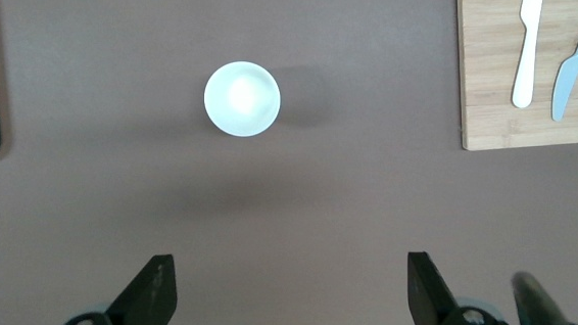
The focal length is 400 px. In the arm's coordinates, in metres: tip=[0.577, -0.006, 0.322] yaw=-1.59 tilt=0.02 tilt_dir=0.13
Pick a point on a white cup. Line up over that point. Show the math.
White cup: at (243, 93)
Spot straight below the gripper: (306, 139)
Gap right in the image: about -0.067 m
Gap up in the image: about 0.059 m
Image right, in the arm's axes = (cos(yaw), sin(yaw)) = (cos(-1.59), sin(-1.59)) = (-0.019, -1.000)
Image up, in the arm's axes = (-sin(yaw), cos(yaw)) = (1.000, -0.019)
Move = gap right * image right + gap up * image up = -0.067 * (-0.019, -1.000) + 0.059 * (1.000, -0.019) = (0.060, 0.066) m
New position = tip + move = (0.577, -0.006) + (0.060, 0.066) = (0.637, 0.060) m
Distance to move = sqrt(0.060^2 + 0.066^2) = 0.089 m
Lined up already (within 0.02 m)? 0.089 >= 0.02, so no
